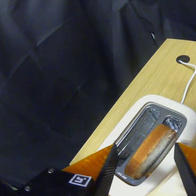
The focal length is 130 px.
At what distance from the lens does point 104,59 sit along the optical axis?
784mm

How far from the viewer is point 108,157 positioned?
118 millimetres

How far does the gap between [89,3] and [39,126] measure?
84.6 centimetres

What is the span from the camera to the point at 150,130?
0.197 metres

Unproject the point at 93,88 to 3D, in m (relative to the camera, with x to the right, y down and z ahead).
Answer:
(-0.028, -0.063, 0.801)

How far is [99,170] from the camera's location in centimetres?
9.5

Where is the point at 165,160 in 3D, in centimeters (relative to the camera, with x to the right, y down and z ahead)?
(8.1, 9.9, 14.3)

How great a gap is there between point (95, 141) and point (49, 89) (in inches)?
15.97

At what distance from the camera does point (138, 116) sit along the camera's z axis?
0.736ft

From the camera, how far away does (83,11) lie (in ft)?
1.984

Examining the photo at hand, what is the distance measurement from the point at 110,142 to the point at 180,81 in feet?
1.074

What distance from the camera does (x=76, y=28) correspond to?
2.083 ft

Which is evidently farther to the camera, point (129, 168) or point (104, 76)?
point (104, 76)

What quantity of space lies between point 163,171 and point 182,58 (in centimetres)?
46.9

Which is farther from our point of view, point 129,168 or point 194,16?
point 194,16

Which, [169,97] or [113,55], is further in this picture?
[113,55]

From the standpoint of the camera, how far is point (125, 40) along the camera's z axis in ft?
2.418
